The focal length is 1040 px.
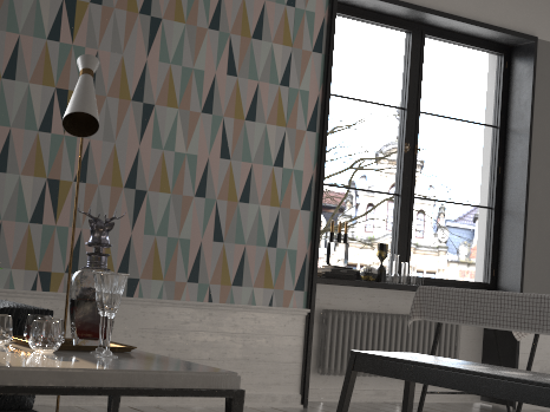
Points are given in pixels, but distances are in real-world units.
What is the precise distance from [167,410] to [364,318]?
1.73m

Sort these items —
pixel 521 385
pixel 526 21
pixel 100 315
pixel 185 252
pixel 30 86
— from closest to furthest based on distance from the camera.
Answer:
pixel 100 315, pixel 521 385, pixel 30 86, pixel 185 252, pixel 526 21

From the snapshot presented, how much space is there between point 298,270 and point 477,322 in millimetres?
1581

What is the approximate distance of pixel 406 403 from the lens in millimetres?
5085

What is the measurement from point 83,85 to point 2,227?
1.14 metres

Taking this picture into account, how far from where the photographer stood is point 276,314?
20.6 feet

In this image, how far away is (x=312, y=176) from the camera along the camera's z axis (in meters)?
6.45

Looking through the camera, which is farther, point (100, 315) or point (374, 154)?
point (374, 154)

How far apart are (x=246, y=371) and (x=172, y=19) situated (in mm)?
2088

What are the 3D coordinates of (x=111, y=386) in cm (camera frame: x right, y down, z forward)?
(-39, 43, 245)

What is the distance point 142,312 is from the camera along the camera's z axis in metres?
5.77

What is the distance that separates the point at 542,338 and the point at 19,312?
481 centimetres

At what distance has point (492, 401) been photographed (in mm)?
7491

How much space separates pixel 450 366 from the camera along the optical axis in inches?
171

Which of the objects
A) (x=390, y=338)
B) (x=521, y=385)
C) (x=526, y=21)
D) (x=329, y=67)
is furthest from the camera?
(x=526, y=21)

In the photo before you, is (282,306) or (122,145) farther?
(282,306)

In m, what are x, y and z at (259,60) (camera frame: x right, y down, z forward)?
(-0.10, -0.87, 6.24)

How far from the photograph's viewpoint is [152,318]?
5809mm

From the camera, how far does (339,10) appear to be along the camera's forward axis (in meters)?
6.83

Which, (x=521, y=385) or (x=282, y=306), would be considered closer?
(x=521, y=385)

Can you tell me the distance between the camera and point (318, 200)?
21.1 ft

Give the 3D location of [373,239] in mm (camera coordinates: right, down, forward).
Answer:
(4336, 1461, 46588)

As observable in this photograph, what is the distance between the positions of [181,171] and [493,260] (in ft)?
8.93
